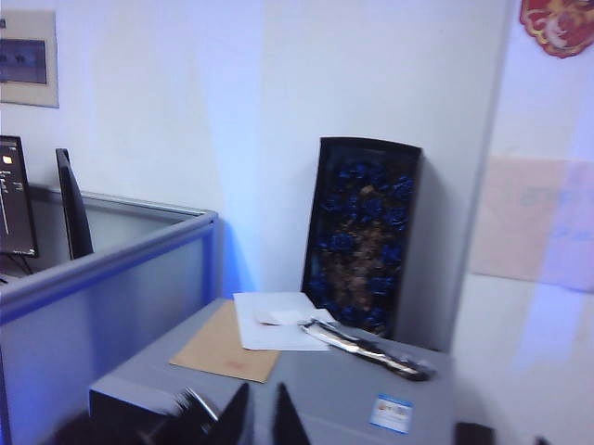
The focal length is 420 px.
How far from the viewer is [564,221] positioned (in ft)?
2.304

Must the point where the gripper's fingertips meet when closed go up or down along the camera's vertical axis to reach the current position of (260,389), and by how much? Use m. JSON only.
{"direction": "down", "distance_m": 0.189}

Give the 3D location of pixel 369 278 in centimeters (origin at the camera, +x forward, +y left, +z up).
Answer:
(90.2, -14.5, -12.3)

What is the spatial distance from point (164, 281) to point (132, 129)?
1.554 feet

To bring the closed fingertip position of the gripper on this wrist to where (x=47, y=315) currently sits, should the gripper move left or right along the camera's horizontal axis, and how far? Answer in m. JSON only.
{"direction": "left", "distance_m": 0.381}

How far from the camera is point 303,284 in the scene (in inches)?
36.44

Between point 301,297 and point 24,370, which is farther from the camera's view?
point 301,297

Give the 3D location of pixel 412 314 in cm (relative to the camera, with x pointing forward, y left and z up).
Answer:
(100.5, -26.2, -22.3)

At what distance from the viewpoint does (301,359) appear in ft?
2.117

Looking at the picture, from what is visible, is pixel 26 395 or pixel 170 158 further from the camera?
pixel 170 158

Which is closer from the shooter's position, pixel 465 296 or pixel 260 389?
pixel 260 389

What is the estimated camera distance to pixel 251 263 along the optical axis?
111.9 cm

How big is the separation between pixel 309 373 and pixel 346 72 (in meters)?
0.647

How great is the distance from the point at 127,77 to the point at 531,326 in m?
1.108

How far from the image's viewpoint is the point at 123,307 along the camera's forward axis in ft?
2.672

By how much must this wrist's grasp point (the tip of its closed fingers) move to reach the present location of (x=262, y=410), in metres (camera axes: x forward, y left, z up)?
(0.434, 0.041, -0.199)

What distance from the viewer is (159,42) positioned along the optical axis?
1.077m

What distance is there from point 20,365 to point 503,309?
2.585 feet

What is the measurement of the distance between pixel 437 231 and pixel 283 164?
395mm

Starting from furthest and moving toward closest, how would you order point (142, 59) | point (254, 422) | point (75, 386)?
point (142, 59), point (75, 386), point (254, 422)

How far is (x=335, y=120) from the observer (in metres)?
0.972

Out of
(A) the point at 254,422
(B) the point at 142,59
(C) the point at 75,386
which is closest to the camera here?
(A) the point at 254,422

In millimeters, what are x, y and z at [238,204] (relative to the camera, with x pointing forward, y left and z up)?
(1098, 167, 44)

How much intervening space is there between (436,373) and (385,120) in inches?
21.34

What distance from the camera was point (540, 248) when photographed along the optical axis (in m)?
0.722

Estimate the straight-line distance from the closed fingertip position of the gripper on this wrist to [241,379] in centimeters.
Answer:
52.6

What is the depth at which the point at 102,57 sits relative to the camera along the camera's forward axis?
1142 mm
